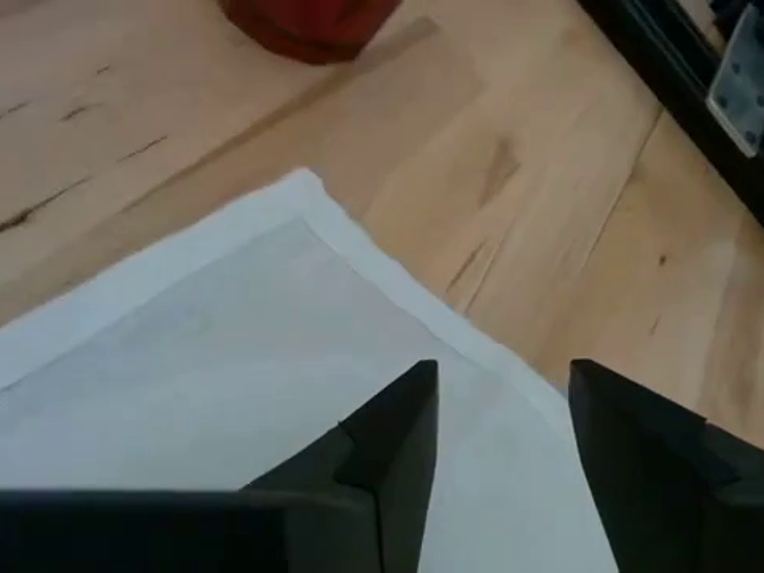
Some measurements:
How far sideways must you move the gripper to be aligned with the red cup at pixel <314, 31>? left 6.1 cm
How big is the gap between the gripper tips and the white cloth at pixel <175, 374>? 8.6 cm
Along the approach direction, how far is the red cup at pixel <314, 31> past the fingertips? 10.3 cm
